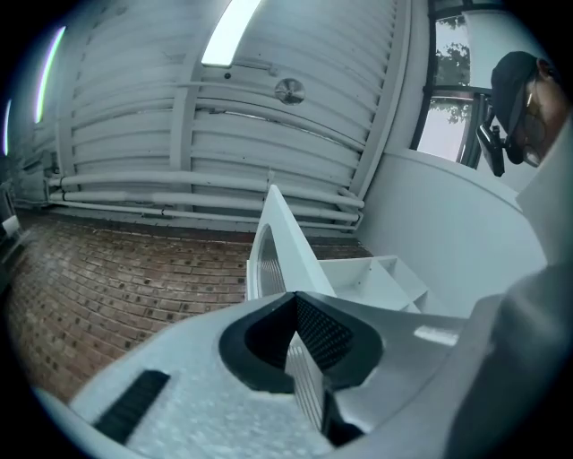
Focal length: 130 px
1. What's the straight distance from point (207, 258) over to point (175, 268) (mm)?
214 mm
2. Give me the range from the camera to point (209, 221). Give it in mm.
1067 mm
3. Out of point (207, 258) and point (175, 268), which one is the farther away?
Point (207, 258)
